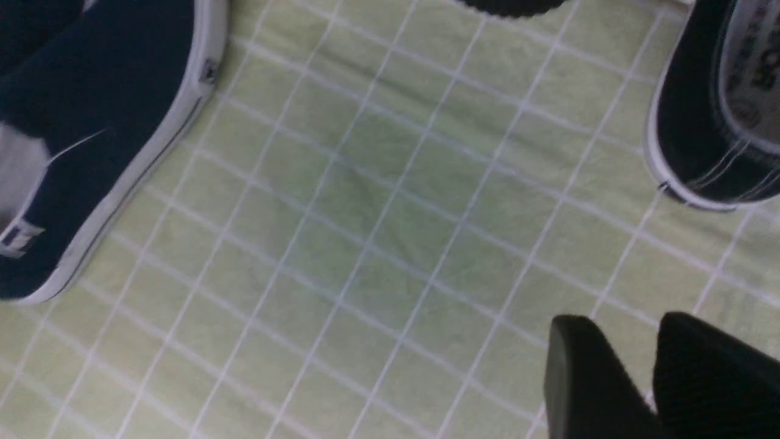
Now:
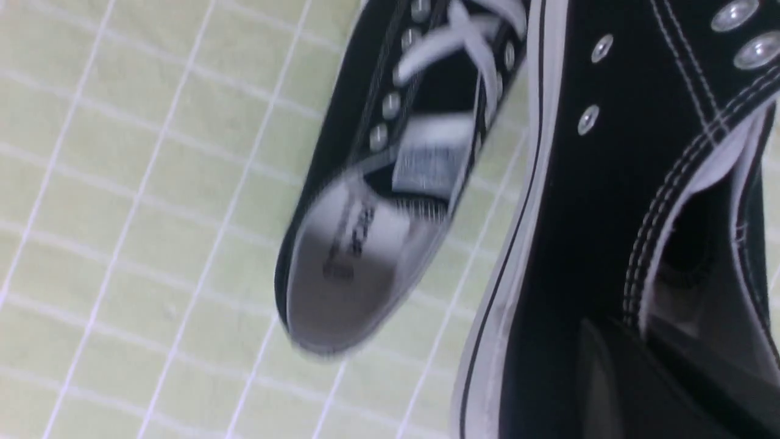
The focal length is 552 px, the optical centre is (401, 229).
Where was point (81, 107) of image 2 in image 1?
[343, 310]
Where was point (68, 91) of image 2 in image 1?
[335, 295]
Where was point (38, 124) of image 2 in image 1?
[309, 320]
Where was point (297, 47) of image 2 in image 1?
[529, 274]
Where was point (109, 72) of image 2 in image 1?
[368, 283]
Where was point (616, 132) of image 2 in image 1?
moved
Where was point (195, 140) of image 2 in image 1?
[429, 348]
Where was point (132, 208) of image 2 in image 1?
[370, 401]
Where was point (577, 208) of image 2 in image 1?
moved
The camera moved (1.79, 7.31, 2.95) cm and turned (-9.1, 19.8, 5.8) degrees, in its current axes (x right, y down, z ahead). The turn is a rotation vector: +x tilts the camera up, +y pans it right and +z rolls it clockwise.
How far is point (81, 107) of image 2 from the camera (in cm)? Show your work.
In image 1: (343, 310)
Lens distortion: small
Corrected for the turn = (343, 310) rotated by (9.1, -19.8, -5.8) degrees = (141, 241)
Parallax in y = 241 - 107 = 134 px
Pixels from centre = 241 - 229 = 12 px
Depth = (focal length * move down - pixels from centre * move ahead) / parallax = (552 * 7.31 - 12 * 2.95) / 134 = (4035.12 - 35.4) / 134 = 3999.72 / 134 = 29.8 cm
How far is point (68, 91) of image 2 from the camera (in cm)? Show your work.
In image 1: (335, 295)
Lens distortion: small
Corrected for the turn = (335, 295) rotated by (9.1, -19.8, -5.8) degrees = (129, 226)
Parallax in y = 226 - 91 = 135 px
Pixels from centre = 226 - 229 = -3 px
Depth = (focal length * move down - pixels from centre * move ahead) / parallax = (552 * 7.31 - (-3) * 2.95) / 135 = (4035.12 - (-8.85)) / 135 = 4043.97 / 135 = 30.0 cm
